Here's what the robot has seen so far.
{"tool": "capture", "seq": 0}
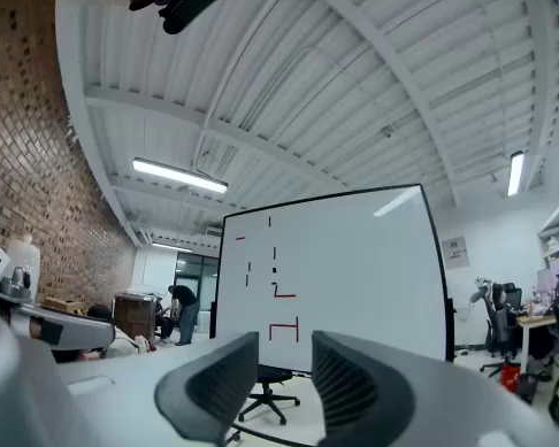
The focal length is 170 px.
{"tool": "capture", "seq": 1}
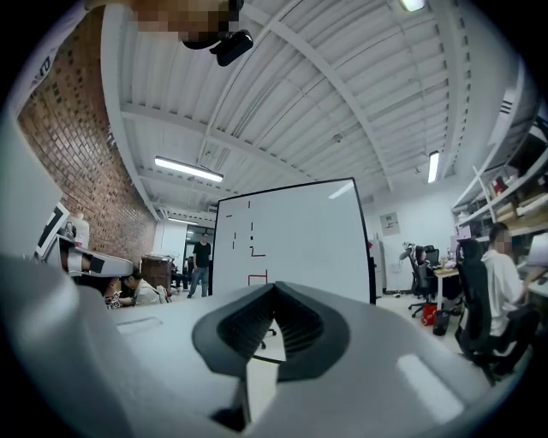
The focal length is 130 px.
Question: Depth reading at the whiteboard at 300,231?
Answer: 86.9 cm, roughly.

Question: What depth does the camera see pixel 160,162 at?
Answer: 155.2 cm, roughly.

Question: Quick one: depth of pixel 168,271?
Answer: About 180.1 cm from the camera.

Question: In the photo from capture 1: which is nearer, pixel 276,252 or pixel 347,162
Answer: Pixel 276,252 is the nearer one.

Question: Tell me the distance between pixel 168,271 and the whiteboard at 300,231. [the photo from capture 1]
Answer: Somewhere around 240.0 cm.

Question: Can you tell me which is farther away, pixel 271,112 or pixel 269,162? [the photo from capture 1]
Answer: That's pixel 269,162.

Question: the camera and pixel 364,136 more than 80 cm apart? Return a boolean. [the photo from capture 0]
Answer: true

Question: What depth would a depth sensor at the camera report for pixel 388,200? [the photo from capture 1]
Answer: 306.0 cm from the camera.

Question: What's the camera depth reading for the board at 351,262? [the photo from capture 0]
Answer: 74.2 cm, roughly.

